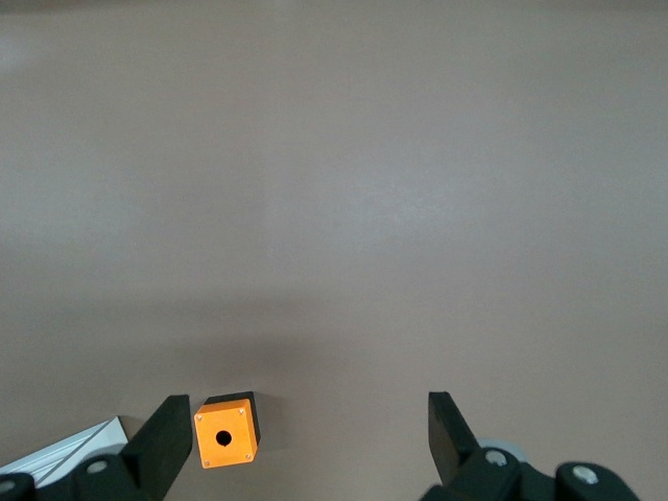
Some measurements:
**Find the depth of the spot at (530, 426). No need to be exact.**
62 cm

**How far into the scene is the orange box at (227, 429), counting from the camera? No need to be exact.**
55 cm

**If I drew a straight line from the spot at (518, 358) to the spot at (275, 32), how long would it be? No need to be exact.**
61 cm

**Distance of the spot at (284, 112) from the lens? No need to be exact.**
60 cm

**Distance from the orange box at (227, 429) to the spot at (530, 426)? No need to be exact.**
46 cm

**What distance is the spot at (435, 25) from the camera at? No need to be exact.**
60 cm

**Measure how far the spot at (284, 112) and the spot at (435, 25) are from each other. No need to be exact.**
26 cm

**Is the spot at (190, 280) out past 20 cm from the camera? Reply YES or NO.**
YES

